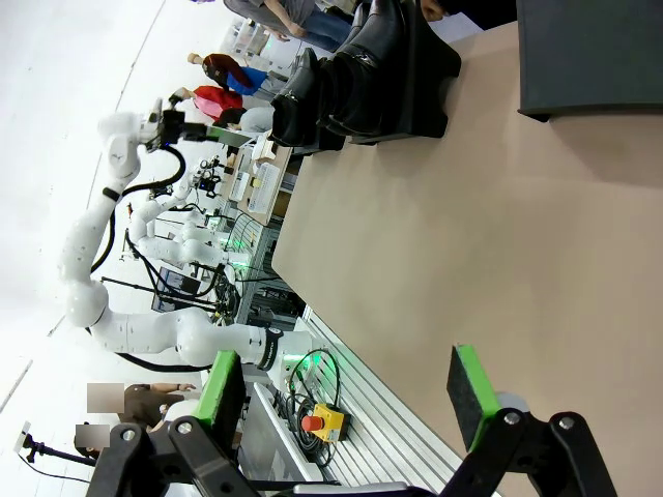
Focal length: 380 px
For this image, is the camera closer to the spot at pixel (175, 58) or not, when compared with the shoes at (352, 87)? no
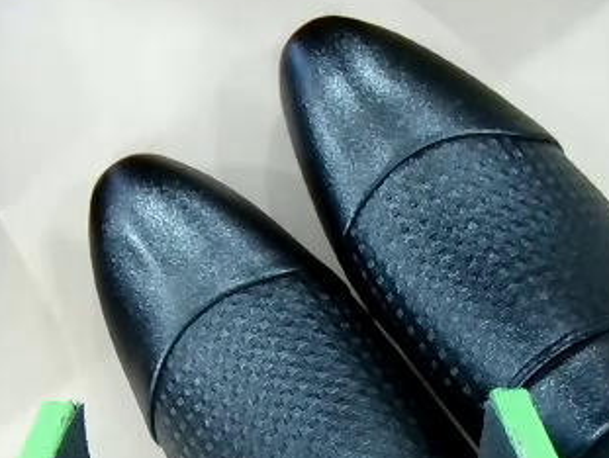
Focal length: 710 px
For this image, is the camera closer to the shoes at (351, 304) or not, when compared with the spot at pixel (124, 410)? yes
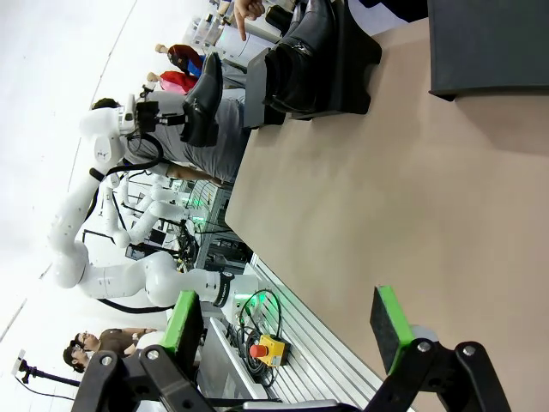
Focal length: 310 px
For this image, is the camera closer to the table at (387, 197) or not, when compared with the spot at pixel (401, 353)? no
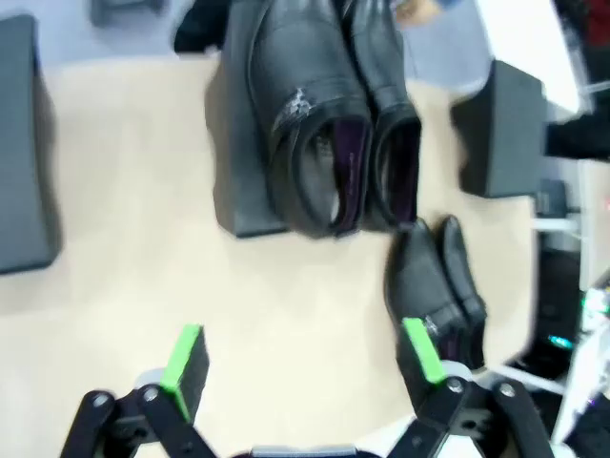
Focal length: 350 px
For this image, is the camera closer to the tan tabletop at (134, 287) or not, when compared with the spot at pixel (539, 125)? yes
